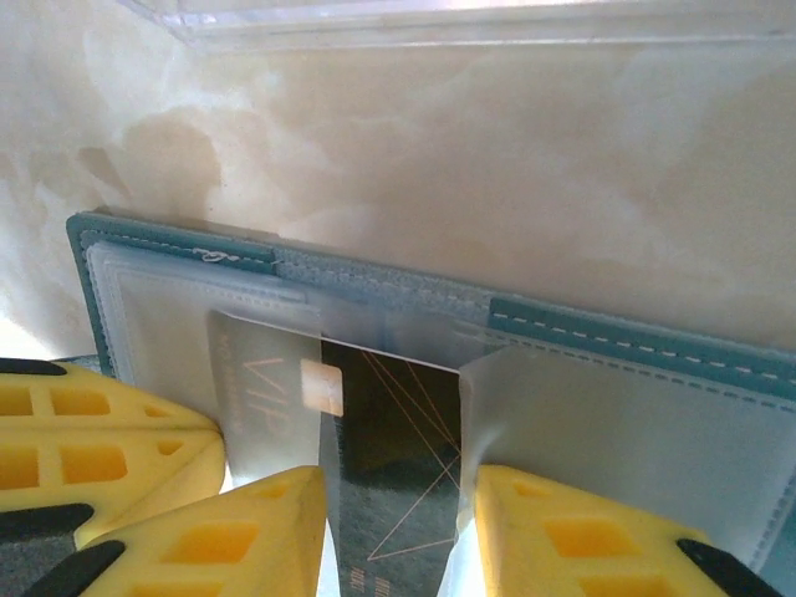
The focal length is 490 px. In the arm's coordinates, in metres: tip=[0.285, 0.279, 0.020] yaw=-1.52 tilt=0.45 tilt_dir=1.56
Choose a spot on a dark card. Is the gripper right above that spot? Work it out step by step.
Dark card: at (392, 423)
Where the gripper would land: (406, 480)
Gap right in the picture ~ -0.003 m
Gap up in the picture ~ 0.012 m
Picture right, in the arm's axes = (cos(yaw), sin(yaw)) = (cos(-1.52), sin(-1.52)) = (0.051, -0.999)
Picture up, in the arm's axes = (-sin(yaw), cos(yaw)) = (0.999, 0.051)
Move = gap right * picture right + gap up * picture up = -0.003 * (0.051, -0.999) + 0.012 * (0.999, 0.051) = (0.012, 0.004) m
Target = tip + move = (0.285, 0.279) + (0.012, 0.004) = (0.297, 0.283) m
Length of the move = sqrt(0.012**2 + 0.004**2) = 0.013 m
Lined up (within 0.02 m)? 0.013 < 0.02, so yes
